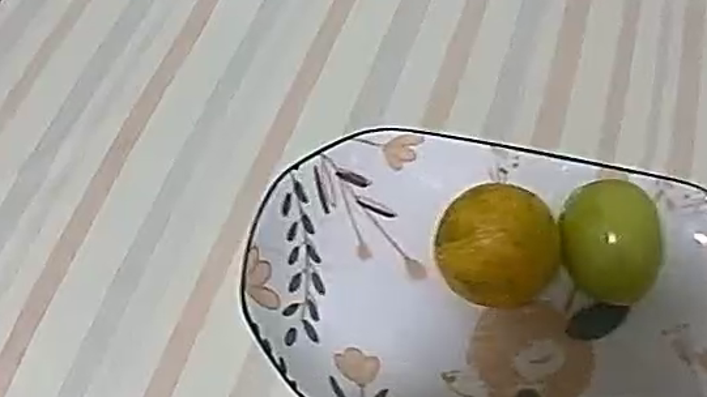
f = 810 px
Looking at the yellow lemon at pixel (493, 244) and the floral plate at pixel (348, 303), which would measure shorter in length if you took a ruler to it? the yellow lemon
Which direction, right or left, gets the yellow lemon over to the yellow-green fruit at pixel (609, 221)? right
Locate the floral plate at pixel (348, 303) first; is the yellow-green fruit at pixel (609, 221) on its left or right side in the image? right
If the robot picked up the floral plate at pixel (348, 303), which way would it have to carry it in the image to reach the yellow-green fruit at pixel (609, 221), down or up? up
